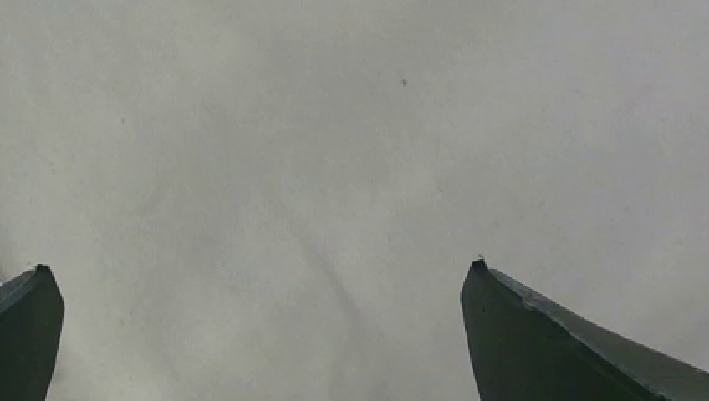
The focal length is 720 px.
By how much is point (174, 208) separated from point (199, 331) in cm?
4.5

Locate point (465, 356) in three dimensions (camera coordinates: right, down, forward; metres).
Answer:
(0.039, 0.056, 0.265)

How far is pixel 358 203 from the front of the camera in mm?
266

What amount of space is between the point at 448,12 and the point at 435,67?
23mm

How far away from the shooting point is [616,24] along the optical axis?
0.30 metres

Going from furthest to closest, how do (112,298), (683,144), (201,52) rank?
(683,144) > (201,52) > (112,298)

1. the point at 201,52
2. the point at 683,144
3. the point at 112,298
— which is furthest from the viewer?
the point at 683,144

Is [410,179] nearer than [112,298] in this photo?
No

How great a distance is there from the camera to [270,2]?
0.27 m

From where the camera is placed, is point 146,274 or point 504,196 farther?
point 504,196

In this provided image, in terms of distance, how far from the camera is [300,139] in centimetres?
26.5

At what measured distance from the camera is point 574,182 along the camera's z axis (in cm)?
28.4

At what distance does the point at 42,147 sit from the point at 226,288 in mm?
83

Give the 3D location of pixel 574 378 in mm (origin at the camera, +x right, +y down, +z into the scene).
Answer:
(29, 24, 100)

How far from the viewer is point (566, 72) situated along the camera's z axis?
29.1cm

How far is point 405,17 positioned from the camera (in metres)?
0.28

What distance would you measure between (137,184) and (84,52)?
0.05m

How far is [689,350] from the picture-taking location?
0.28m

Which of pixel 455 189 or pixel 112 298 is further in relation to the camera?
pixel 455 189

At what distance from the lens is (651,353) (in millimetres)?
103

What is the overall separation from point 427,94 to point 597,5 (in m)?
0.08

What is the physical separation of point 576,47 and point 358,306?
0.13 metres

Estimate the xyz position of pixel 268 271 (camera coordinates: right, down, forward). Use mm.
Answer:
(-31, 25, 255)
